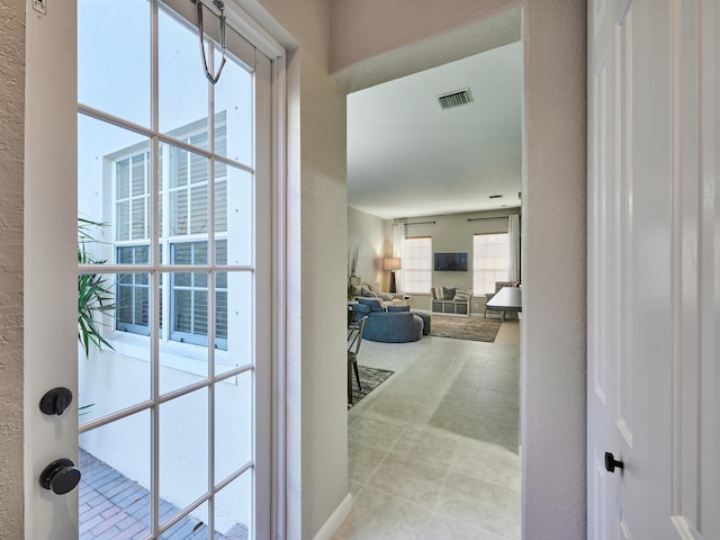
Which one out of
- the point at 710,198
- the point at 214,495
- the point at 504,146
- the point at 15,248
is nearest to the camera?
the point at 710,198

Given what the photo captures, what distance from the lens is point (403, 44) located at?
123 cm

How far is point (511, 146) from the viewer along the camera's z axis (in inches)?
143

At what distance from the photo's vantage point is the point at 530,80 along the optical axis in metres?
0.98

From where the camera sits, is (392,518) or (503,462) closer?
(392,518)

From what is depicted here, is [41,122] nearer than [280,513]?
Yes

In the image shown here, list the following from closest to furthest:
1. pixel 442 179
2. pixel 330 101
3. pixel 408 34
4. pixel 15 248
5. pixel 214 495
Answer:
pixel 15 248 → pixel 214 495 → pixel 408 34 → pixel 330 101 → pixel 442 179

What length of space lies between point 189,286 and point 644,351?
3.80 ft

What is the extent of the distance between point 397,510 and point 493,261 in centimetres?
747

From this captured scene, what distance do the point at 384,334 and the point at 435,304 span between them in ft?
11.8

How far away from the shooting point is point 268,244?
1252 millimetres

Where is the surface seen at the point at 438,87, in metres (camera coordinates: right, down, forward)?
(0.63, -1.48, 2.38)

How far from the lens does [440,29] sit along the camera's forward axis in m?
1.15

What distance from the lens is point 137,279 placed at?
828 millimetres

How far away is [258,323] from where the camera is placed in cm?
121

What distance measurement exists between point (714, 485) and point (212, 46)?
1512 mm

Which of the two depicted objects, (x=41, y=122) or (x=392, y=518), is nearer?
(x=41, y=122)

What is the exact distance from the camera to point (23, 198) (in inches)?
21.7

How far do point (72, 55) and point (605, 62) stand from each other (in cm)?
127

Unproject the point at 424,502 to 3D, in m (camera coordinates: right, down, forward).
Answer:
(0.37, 1.33, 1.69)

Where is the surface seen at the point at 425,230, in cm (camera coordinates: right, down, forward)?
(199, -121, 890)

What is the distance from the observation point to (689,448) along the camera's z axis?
375 millimetres

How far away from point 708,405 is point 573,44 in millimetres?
1097
